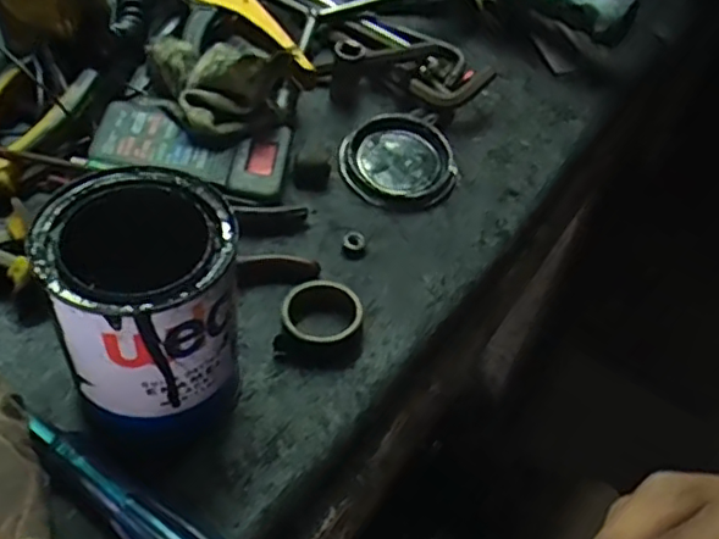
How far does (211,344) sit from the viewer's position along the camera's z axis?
300 millimetres

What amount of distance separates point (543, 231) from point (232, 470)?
290 millimetres

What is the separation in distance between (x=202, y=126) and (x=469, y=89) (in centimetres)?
19.8

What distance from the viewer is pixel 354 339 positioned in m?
0.389

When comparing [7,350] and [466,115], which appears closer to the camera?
[7,350]

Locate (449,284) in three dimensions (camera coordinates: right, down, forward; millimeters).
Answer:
(52, 10, 428)

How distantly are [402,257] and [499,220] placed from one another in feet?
0.248

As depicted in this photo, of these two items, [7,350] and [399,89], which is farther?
[399,89]

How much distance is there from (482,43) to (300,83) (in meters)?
0.196

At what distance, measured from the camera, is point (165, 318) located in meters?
0.269

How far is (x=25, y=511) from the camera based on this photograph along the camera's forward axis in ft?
0.941

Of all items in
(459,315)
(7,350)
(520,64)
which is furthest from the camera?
(520,64)

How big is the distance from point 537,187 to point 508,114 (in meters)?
0.092

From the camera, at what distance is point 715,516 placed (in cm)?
21.4

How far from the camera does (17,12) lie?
0.464m

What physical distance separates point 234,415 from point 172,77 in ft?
0.788

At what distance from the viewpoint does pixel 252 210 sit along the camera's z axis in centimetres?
43.1

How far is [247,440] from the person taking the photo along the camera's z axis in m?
0.344

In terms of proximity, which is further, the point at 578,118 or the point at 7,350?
the point at 578,118

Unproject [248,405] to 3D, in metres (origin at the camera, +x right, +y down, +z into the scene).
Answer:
(-0.057, 0.070, 0.358)

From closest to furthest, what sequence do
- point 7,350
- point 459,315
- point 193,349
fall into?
point 193,349
point 7,350
point 459,315

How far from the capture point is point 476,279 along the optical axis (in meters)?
0.435

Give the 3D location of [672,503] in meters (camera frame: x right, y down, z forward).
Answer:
(0.098, 0.074, 0.228)
